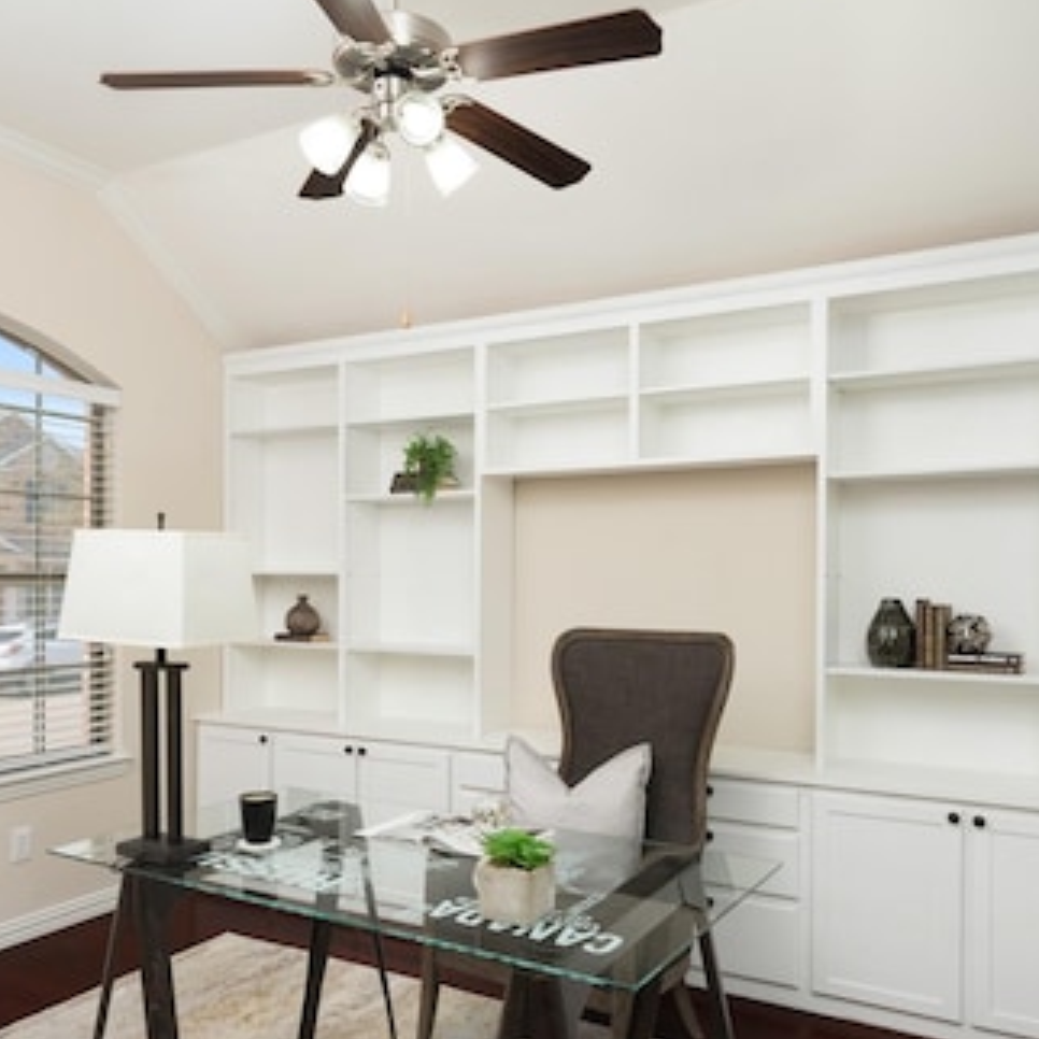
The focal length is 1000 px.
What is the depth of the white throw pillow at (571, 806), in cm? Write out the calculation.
Edge pixels: (505, 786), (646, 792)
Real size ~ 39.2 cm
Size in pixels = sqrt((646 - 505)**2 + (792 - 786)**2) = 141 px
Depth = focal length * real size / size in pixels = 1000 * 39.2 / 141 = 278.0 cm
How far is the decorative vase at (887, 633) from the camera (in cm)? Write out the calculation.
Edge pixels: (890, 597), (890, 668)
Real size ~ 24.0 cm
Size in pixels = 668 - 597 = 71 px
Depth = focal length * real size / size in pixels = 1000 * 24.0 / 71 = 338.0 cm
